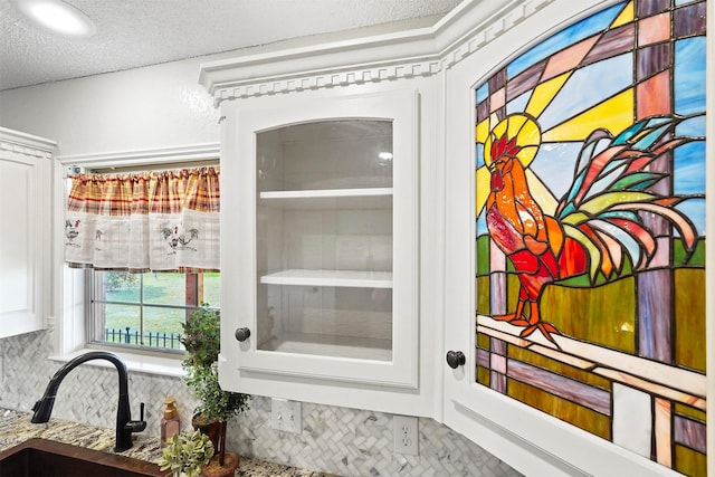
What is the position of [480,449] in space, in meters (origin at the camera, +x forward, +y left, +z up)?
(1.12, -0.39, -0.67)

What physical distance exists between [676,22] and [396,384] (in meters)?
0.80

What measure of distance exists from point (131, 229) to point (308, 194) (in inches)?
39.4

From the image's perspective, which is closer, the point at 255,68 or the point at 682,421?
the point at 682,421

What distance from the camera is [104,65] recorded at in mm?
1517

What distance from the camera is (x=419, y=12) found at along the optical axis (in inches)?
46.9

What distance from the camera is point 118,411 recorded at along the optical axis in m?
1.38

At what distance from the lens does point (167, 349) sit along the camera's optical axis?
1.58 m

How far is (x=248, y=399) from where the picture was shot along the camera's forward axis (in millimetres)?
1308

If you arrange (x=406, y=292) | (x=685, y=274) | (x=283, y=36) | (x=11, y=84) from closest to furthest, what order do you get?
(x=685, y=274) → (x=406, y=292) → (x=283, y=36) → (x=11, y=84)

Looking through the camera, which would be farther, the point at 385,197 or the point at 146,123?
the point at 146,123

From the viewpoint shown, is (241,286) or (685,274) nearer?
(685,274)

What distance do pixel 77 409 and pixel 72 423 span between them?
64 millimetres

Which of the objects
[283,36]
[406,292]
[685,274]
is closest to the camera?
[685,274]

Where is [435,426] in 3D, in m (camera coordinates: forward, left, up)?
(1.16, -0.26, -0.62)

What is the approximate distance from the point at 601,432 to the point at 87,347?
2100 mm

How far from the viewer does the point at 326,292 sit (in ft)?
3.13

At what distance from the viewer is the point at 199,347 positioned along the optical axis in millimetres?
1226

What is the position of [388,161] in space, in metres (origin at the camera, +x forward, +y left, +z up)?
(0.88, -0.08, 0.19)

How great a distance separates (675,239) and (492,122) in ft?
1.18

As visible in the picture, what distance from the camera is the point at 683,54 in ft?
1.37

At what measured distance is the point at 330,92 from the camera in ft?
2.98

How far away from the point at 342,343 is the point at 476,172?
1.79 feet
